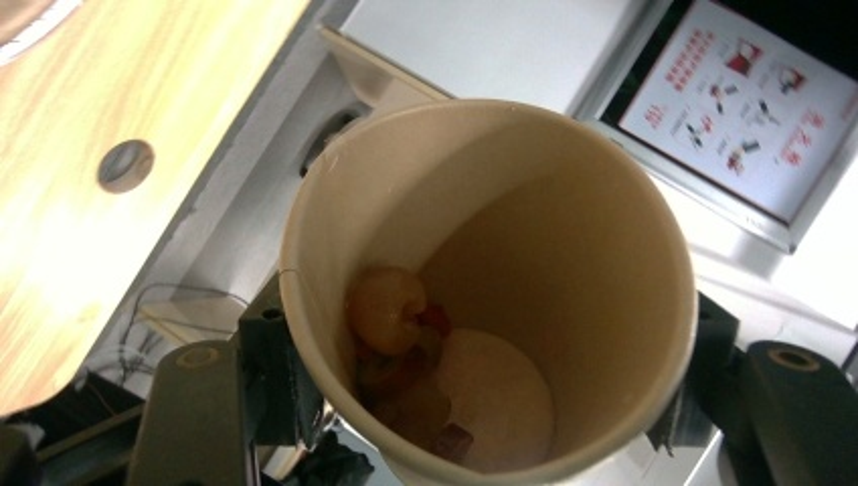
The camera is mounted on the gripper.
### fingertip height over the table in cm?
The fingertips are 27.0 cm off the table.

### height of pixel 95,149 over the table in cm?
Measured up from the table, pixel 95,149 is at 0.0 cm.

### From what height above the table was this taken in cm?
The camera is 26.8 cm above the table.

